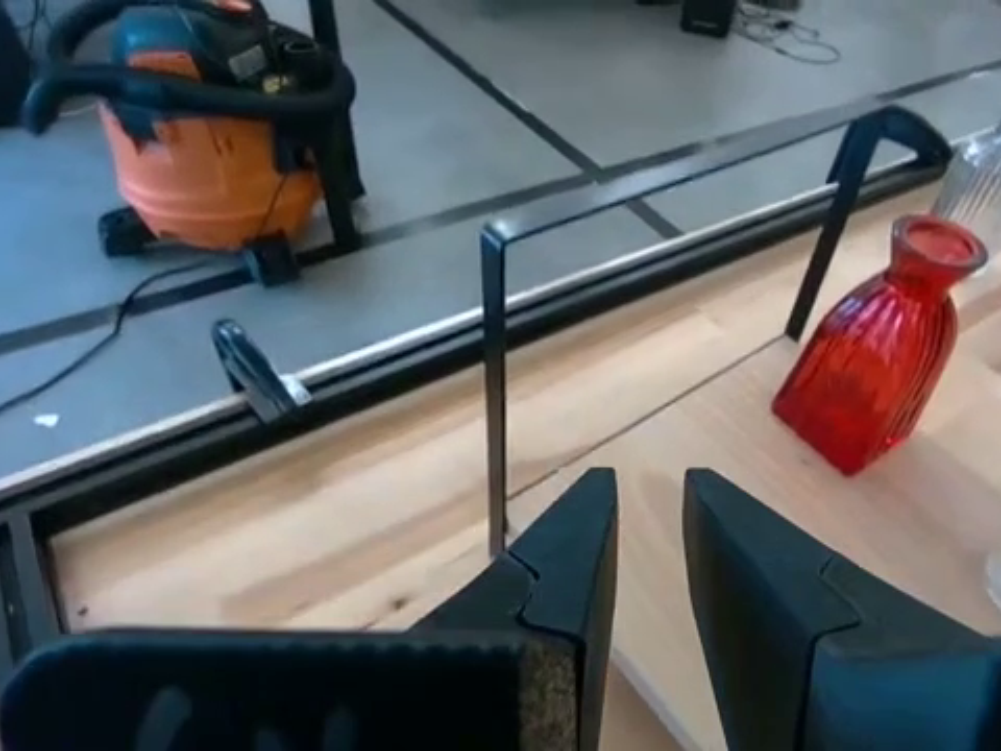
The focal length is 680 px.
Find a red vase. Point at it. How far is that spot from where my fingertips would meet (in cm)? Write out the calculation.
Where the fingertips would meet: pixel (658, 499), depth ≈ 11.0 cm
Red vase: pixel (864, 378), depth ≈ 29.5 cm
Forward = object depth − fingertip depth = 29.5 − 11.0 = 18.5 cm
Right of the fingertips ≈ 10.7 cm
Down from the fingertips ≈ -2.0 cm
Straight-line distance = √(forward² + right² + down²) = √(18.5² + 10.7² + (-2.0)²) = 21.5 cm
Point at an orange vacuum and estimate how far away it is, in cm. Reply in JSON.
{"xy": [224, 90], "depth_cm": 142.2}
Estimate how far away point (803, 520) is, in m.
0.297
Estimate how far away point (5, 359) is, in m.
1.475
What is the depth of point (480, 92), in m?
2.655
